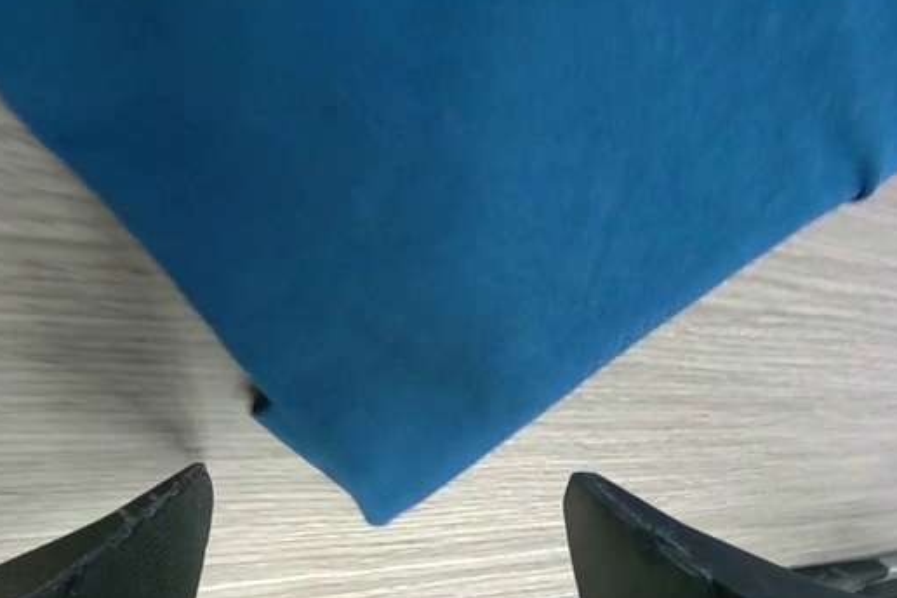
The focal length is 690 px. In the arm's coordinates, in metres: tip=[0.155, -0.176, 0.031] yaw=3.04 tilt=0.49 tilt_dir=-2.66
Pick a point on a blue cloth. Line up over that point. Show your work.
Blue cloth: at (428, 197)
Going straight down, the gripper lands at: (359, 434)
Gap right in the image ≈ 0.017 m
Gap up in the image ≈ 0.056 m
Image right, in the arm's axes = (cos(yaw), sin(yaw)) = (cos(3.04), sin(3.04)) = (-0.995, 0.101)
Image up, in the arm's axes = (-sin(yaw), cos(yaw)) = (-0.101, -0.995)
Move = gap right × image right + gap up × image up = 0.017 × (-0.995, 0.101) + 0.056 × (-0.101, -0.995) = (-0.023, -0.054) m
Target = tip + move = (0.155, -0.176) + (-0.023, -0.054) = (0.132, -0.230) m
Length of the move = √((-0.023)² + (-0.054)²) = 0.059 m
Lined up already (within 0.02 m)? 0.059 ≥ 0.02, so no
